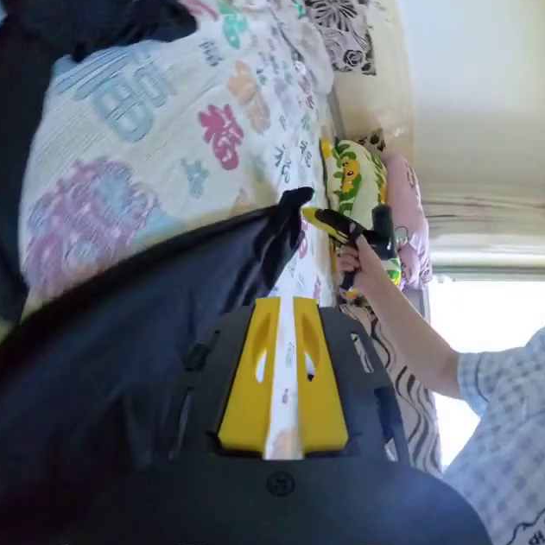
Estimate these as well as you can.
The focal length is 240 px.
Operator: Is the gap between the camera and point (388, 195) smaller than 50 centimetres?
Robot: Nope
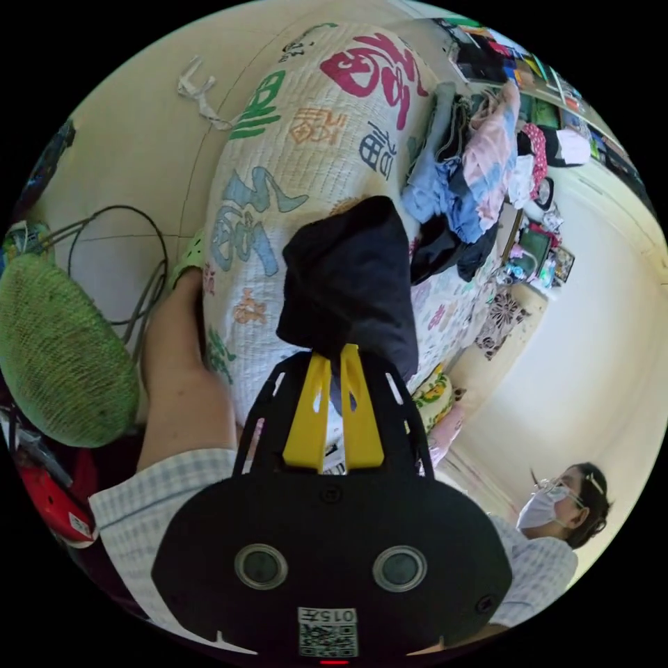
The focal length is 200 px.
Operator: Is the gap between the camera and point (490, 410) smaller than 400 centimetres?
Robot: Yep
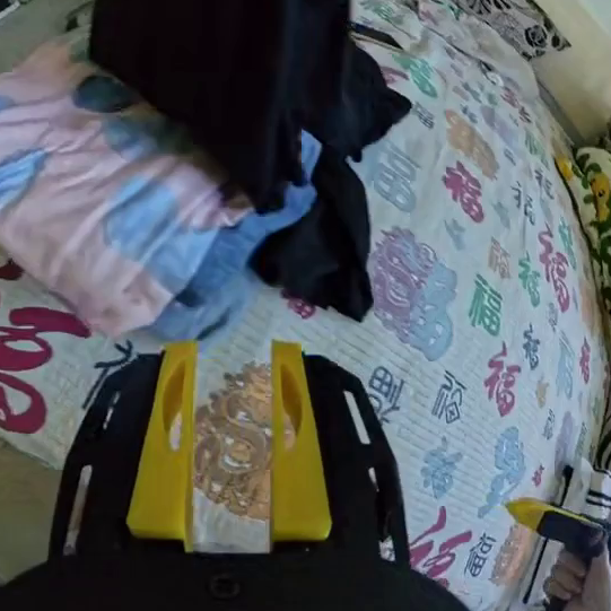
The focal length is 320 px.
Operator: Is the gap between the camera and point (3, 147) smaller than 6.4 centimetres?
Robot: Nope
